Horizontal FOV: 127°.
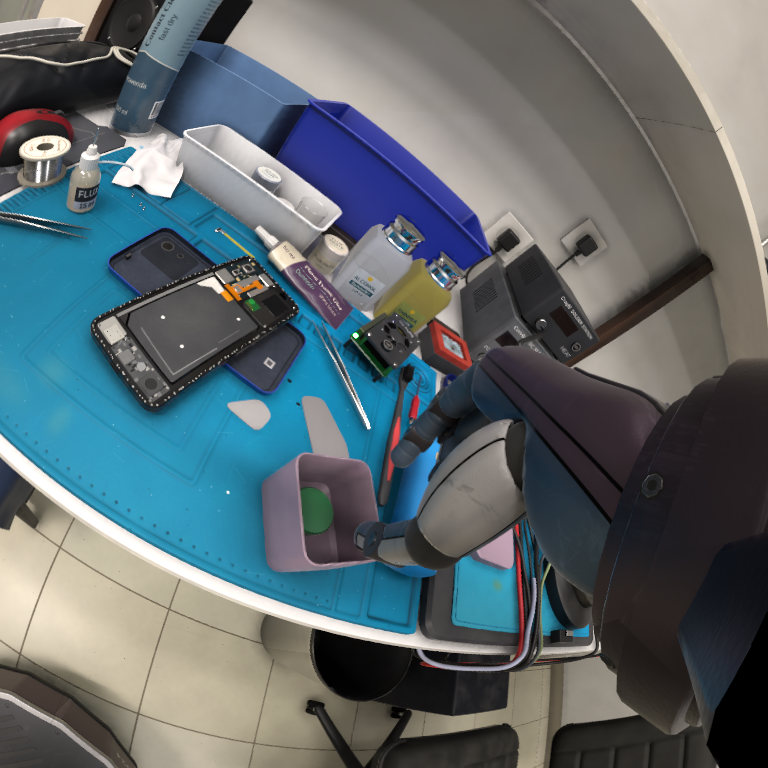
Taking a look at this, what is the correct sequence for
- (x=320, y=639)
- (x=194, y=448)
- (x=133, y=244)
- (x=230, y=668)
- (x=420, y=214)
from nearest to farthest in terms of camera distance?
(x=194, y=448), (x=133, y=244), (x=420, y=214), (x=230, y=668), (x=320, y=639)

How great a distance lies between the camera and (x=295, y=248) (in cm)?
32.8

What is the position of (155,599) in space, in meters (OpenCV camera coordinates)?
(-0.546, 0.515, 0.590)

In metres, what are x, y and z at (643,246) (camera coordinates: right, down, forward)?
(0.588, -0.311, 0.589)

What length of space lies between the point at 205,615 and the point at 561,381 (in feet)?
3.118

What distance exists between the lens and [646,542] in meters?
0.032

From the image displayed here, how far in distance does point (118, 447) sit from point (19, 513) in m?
0.634

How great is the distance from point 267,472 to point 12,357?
0.589ft

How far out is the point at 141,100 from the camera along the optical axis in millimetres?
220

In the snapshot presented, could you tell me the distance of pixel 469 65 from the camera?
42.4cm

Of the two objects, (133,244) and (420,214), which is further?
(420,214)

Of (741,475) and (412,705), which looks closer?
(741,475)

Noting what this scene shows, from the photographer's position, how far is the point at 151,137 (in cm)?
27.7

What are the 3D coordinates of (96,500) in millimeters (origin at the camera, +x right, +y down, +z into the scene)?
(-145, 59, 126)

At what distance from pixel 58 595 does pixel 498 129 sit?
1.342 meters

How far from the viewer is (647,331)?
73.2 centimetres

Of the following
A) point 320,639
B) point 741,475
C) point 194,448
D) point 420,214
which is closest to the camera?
point 741,475

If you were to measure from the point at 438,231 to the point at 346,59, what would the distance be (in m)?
0.440

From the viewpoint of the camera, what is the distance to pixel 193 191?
0.281 metres

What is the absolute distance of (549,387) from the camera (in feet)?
0.239

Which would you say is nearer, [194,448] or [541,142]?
[194,448]

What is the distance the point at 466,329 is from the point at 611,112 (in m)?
0.545

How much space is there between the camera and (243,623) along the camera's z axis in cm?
70.1
